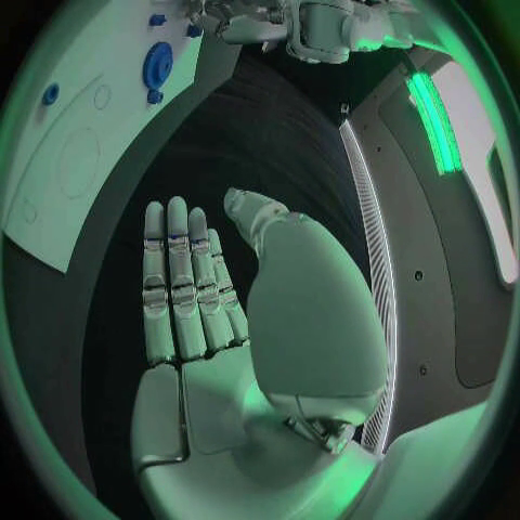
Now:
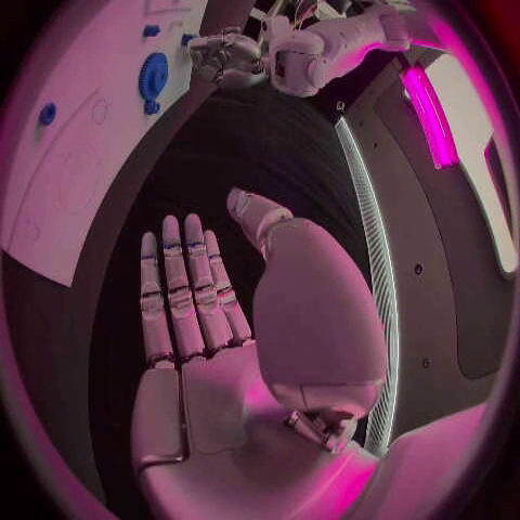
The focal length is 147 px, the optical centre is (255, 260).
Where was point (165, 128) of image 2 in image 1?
[167, 119]
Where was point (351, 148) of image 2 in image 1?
[354, 151]
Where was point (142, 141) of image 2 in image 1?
[144, 130]
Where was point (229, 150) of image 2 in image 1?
[231, 146]
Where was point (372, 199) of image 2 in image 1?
[373, 202]
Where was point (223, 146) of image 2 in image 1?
[226, 142]
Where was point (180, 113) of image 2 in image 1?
[183, 105]
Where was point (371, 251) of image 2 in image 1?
[371, 254]
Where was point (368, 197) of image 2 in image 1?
[370, 200]
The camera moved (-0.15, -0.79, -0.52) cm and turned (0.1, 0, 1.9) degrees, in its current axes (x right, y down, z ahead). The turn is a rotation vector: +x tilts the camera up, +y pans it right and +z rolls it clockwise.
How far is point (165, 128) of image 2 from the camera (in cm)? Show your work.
Same point in image 1: (167, 119)
Lens distortion: too large to triangulate
Depth by eye ≈ 24.1 cm
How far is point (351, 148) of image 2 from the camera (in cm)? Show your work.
Same point in image 1: (354, 151)
Lens distortion: too large to triangulate
Depth by eye ≈ 153.1 cm
